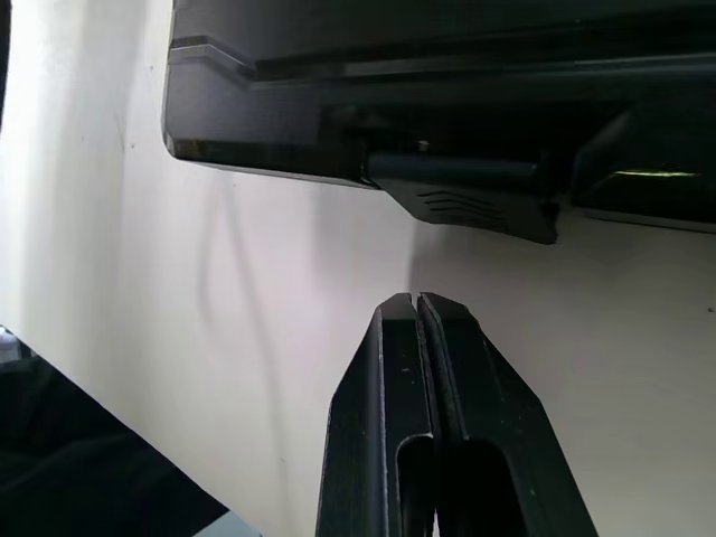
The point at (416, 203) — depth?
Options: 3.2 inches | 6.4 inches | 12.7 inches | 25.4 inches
3.2 inches
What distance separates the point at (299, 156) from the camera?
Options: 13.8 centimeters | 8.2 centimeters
8.2 centimeters
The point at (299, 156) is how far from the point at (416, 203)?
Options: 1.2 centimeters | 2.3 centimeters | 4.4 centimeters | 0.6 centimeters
2.3 centimeters
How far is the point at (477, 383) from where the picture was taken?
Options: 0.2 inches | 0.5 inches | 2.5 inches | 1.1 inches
2.5 inches
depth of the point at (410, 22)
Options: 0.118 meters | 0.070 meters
0.070 meters
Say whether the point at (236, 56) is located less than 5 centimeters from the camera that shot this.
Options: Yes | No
No
